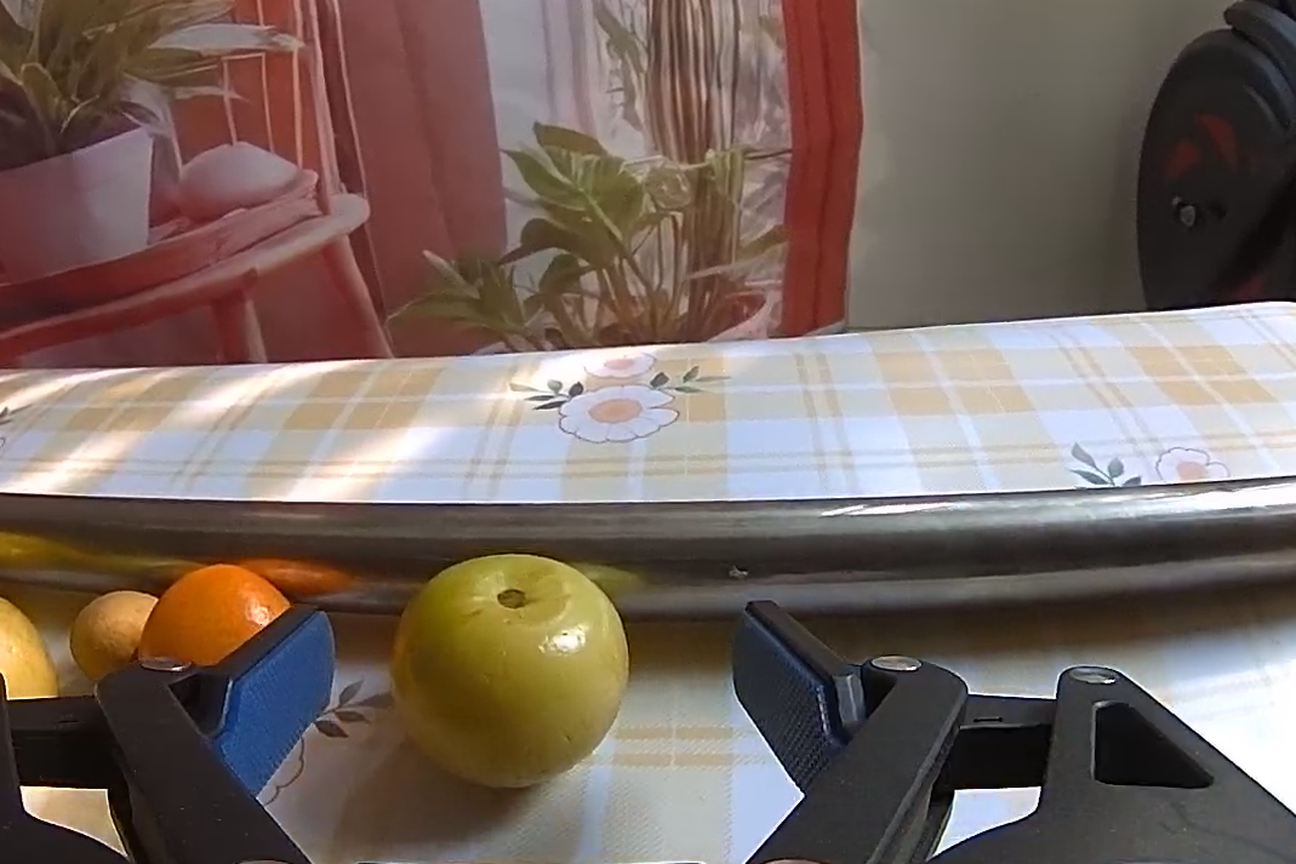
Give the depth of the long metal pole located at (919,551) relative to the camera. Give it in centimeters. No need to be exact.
18 centimeters

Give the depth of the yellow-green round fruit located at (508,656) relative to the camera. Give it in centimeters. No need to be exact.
16 centimeters

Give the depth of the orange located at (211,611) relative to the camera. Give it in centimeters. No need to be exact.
18 centimeters

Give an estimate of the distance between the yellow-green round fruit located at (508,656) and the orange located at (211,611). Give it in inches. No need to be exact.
3 inches

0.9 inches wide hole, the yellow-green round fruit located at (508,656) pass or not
no

